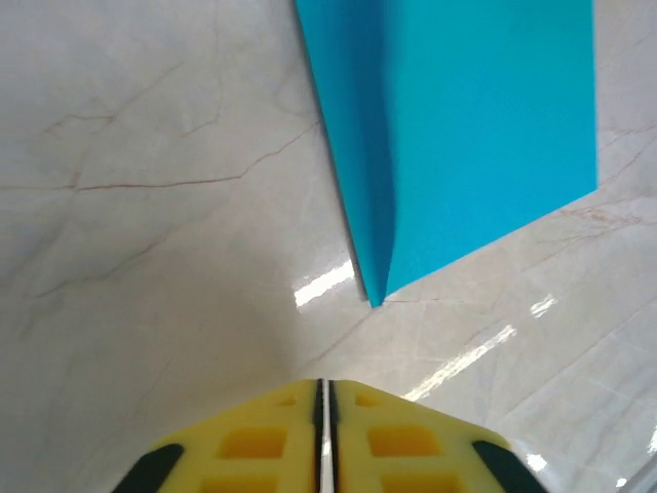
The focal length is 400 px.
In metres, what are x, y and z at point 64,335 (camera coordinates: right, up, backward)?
(-0.050, -0.017, -0.077)

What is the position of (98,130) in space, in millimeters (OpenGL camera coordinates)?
(-41, 21, -72)

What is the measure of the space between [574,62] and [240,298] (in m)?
0.118

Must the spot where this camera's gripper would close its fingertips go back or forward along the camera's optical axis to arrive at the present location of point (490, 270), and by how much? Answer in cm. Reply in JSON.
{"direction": "forward", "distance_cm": 2.9}

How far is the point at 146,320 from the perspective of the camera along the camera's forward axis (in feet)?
0.271

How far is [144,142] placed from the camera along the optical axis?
76 mm

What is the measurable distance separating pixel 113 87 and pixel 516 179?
106 millimetres

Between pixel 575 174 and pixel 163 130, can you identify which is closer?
pixel 163 130

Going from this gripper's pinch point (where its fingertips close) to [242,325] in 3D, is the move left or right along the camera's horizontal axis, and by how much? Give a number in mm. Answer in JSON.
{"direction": "left", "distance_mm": 19}

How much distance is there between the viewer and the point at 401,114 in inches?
3.84

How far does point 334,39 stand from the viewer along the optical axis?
0.284 ft

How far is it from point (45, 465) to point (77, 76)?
0.076m

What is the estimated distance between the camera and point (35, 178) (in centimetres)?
7.0

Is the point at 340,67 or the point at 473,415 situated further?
the point at 473,415

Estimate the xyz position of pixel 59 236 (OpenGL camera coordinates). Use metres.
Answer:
(-0.048, 0.002, -0.073)

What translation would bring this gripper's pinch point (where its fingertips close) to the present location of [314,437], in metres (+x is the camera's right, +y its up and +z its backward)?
(-0.002, 0.005, 0.028)

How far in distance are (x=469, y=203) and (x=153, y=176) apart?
0.269 ft

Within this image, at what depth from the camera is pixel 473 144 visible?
10.9 centimetres

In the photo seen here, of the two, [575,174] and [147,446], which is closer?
[147,446]

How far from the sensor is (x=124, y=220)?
7.7 cm

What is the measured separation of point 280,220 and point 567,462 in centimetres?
16.5

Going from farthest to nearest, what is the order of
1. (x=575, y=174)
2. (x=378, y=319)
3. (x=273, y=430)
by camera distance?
1. (x=575, y=174)
2. (x=378, y=319)
3. (x=273, y=430)

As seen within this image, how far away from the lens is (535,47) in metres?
0.111

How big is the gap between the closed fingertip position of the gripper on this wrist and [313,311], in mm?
21

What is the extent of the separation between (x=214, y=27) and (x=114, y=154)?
0.101 feet

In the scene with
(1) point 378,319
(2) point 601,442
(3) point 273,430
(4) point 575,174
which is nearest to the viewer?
(3) point 273,430

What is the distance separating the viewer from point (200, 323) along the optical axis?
0.287 feet
